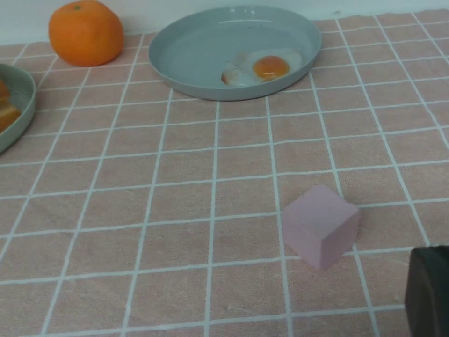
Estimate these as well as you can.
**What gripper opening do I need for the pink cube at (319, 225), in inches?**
1.9

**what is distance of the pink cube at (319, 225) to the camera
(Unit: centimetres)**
25.0

